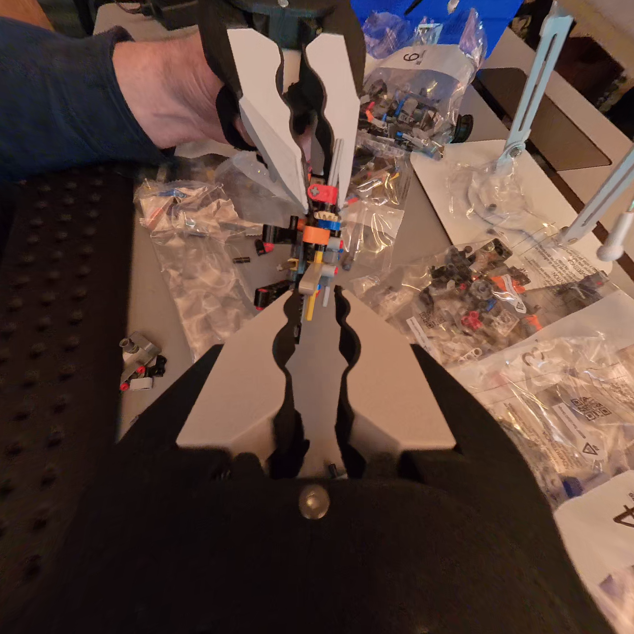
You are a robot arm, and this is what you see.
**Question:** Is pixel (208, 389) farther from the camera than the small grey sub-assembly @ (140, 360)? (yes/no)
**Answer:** no

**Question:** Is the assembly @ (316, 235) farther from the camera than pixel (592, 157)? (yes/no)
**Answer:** no

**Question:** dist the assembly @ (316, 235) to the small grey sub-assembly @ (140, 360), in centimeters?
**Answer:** 17.8

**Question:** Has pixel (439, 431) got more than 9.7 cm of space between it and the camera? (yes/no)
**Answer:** no

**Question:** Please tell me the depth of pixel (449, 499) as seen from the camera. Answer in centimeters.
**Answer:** 5.0

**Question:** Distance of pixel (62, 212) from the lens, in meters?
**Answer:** 0.249

